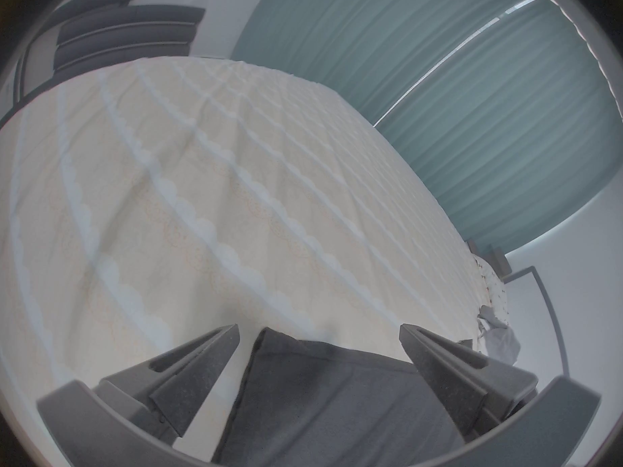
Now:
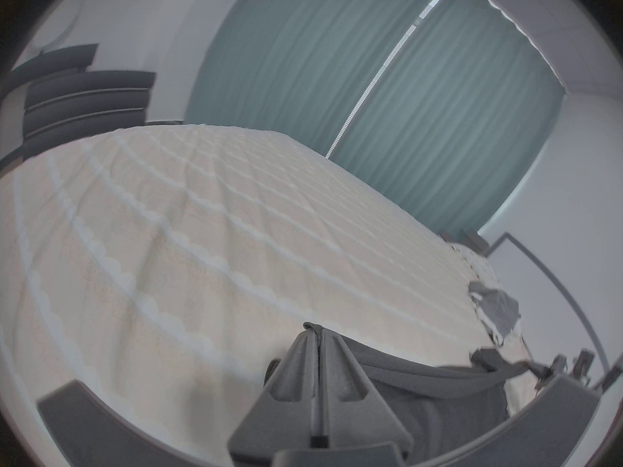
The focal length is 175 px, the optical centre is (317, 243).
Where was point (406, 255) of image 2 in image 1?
[431, 259]
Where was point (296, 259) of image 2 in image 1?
[306, 240]
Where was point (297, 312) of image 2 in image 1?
[287, 313]
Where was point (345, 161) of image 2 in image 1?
[392, 136]
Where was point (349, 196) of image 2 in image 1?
[389, 175]
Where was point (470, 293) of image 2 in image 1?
[479, 318]
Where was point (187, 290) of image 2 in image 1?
[156, 259]
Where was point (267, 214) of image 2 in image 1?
[287, 175]
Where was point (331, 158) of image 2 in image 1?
[378, 128]
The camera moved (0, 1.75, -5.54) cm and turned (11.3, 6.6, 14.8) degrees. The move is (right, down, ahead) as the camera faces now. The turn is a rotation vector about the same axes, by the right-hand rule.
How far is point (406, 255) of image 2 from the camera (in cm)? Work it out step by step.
In image 1: (431, 259)
Lens distortion: too large to triangulate
Depth ≈ 49.2 cm
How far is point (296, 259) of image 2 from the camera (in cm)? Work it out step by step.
In image 1: (306, 240)
Lens distortion: small
Without the rotation = (306, 240) rotated by (-11.3, -6.6, -14.8) degrees = (289, 280)
Disparity in y = 280 − 259 = 21 px
Pixels from centre = 280 − 243 = 37 px
Depth = (focal length × move down − pixels from centre × move ahead) / disparity = (175 × 1.75 − 37 × (-5.54)) / 21 = (306.25 − (-204.98)) / 21 = 511.23 / 21 = 24.3 cm
